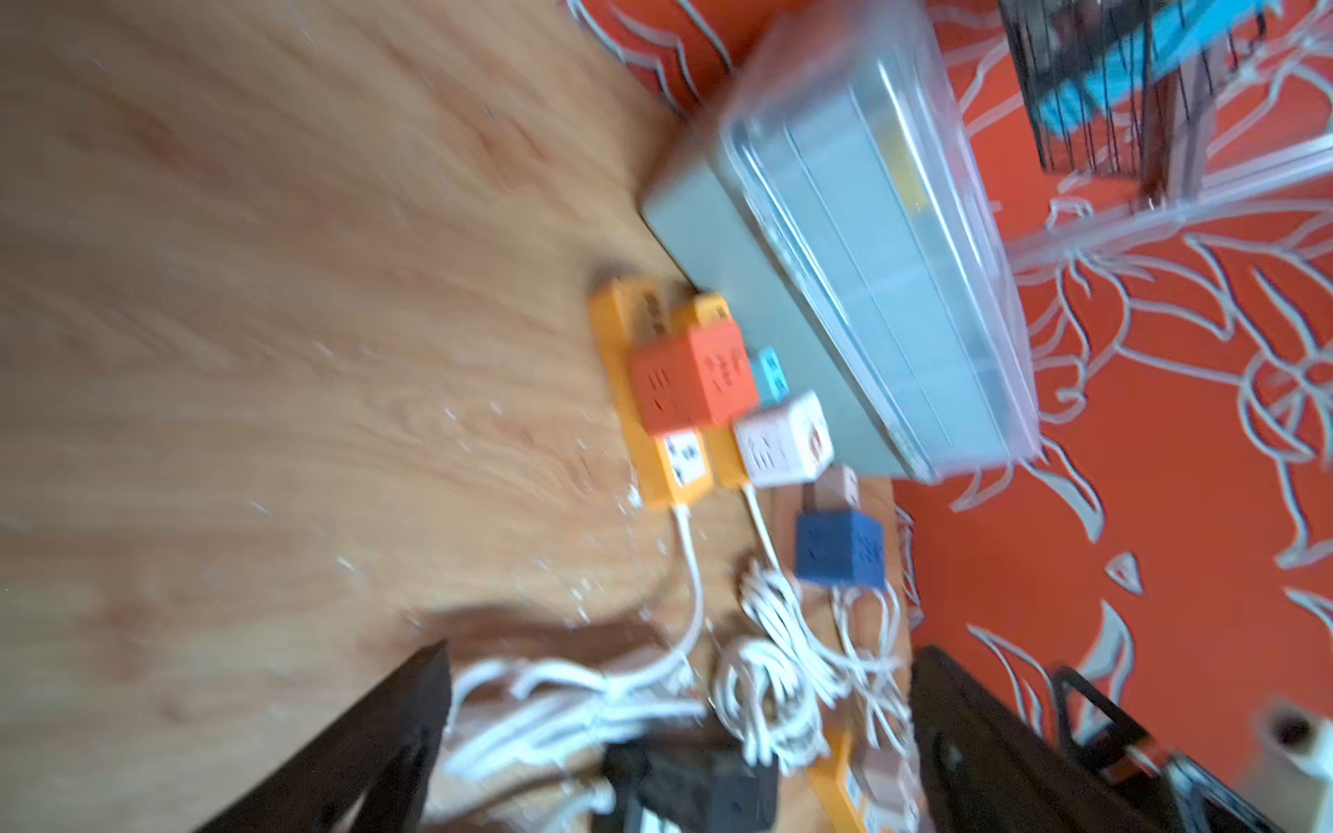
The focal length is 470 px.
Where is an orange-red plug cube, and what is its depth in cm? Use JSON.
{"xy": [691, 377], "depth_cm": 29.5}
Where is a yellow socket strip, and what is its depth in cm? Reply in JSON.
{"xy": [627, 305], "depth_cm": 33.1}
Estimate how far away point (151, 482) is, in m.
0.17
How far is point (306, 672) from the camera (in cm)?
19.4
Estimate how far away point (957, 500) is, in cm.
71.9
